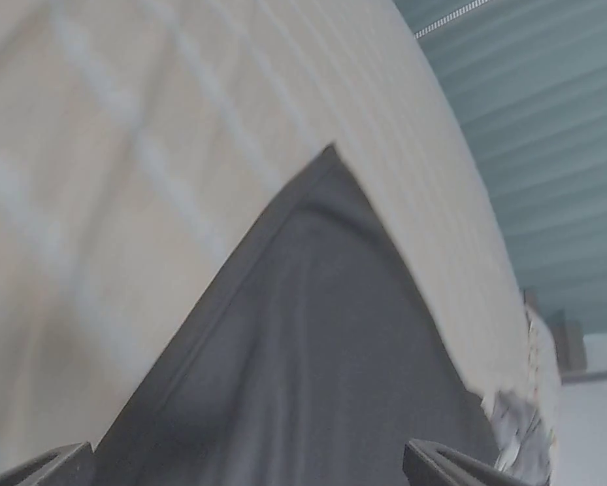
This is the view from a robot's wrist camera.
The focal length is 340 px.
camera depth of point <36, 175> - 11.8 centimetres
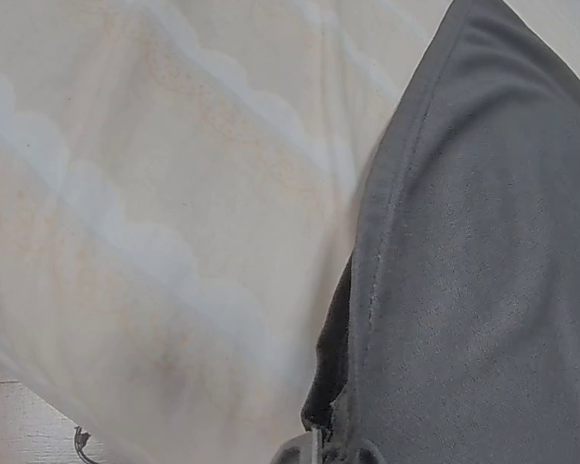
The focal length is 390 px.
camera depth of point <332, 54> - 18.5 centimetres
